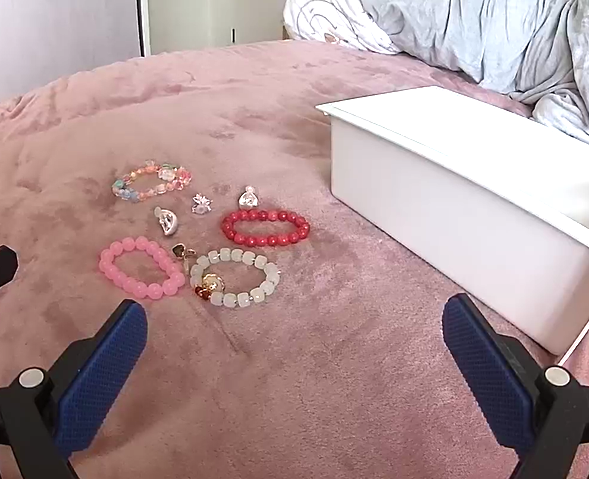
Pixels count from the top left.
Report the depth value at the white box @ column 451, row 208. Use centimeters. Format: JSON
{"answer_cm": 24.5}
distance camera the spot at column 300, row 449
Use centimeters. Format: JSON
{"answer_cm": 16.8}
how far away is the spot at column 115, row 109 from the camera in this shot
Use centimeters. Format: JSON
{"answer_cm": 50.1}
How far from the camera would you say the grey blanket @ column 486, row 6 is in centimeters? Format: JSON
{"answer_cm": 66.2}
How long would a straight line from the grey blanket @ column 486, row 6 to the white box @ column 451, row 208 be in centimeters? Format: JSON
{"answer_cm": 76.4}
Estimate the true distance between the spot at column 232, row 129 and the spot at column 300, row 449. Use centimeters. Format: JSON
{"answer_cm": 42.0}
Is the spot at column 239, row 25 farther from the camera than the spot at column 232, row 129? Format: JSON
{"answer": true}
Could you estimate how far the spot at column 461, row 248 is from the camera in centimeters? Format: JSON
{"answer_cm": 25.2}
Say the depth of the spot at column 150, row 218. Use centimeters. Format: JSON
{"answer_cm": 33.1}
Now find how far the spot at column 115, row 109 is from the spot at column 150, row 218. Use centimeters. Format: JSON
{"answer_cm": 28.7}
